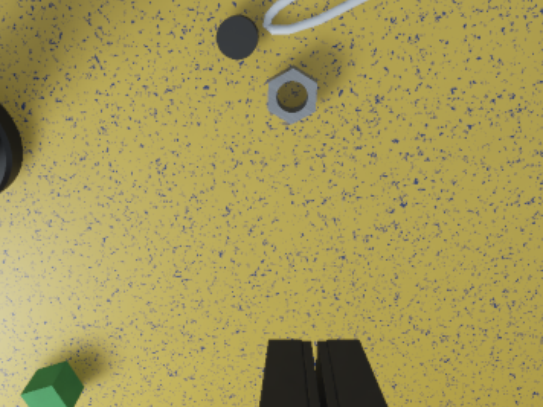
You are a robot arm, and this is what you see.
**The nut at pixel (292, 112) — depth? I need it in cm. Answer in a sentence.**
Looking through the camera, the nut at pixel (292, 112) is about 35.8 cm away.

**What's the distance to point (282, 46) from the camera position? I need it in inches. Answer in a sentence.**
Along the camera's viewing axis, point (282, 46) is 14.0 in out.

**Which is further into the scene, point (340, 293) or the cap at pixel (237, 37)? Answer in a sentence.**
Comparing point (340, 293) with the cap at pixel (237, 37), the object at greater depth is point (340, 293).

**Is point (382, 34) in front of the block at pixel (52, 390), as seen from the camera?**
Yes

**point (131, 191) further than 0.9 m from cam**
No

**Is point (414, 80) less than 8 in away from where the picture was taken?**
No

